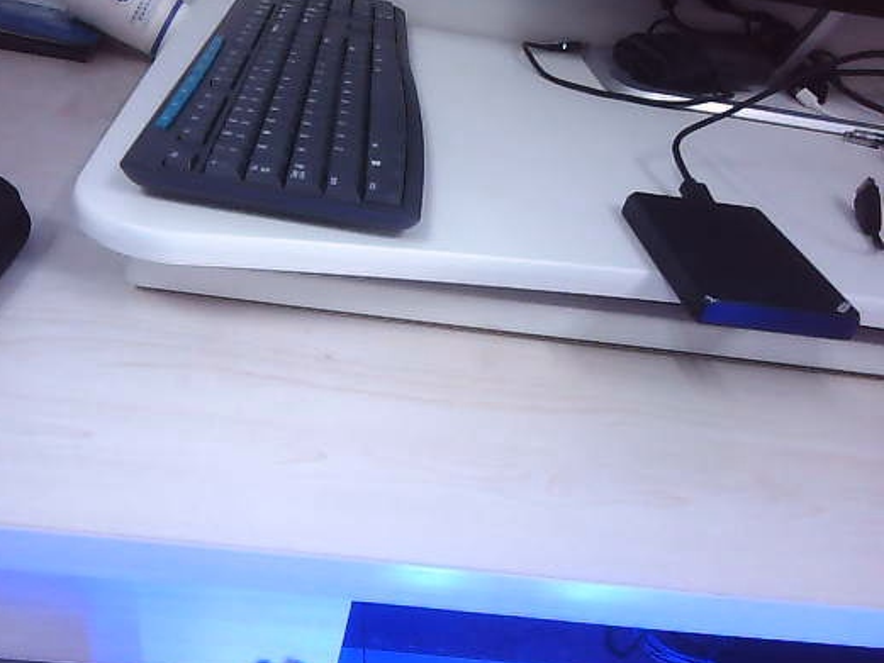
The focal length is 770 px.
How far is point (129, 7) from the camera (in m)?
0.73
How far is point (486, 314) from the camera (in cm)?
42.7
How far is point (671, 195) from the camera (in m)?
0.50
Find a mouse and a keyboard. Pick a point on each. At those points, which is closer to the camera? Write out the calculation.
Mouse: pixel (671, 61), depth ≈ 70.3 cm
Keyboard: pixel (290, 119), depth ≈ 46.1 cm
Comparison: 46.1 < 70.3
Closer: keyboard
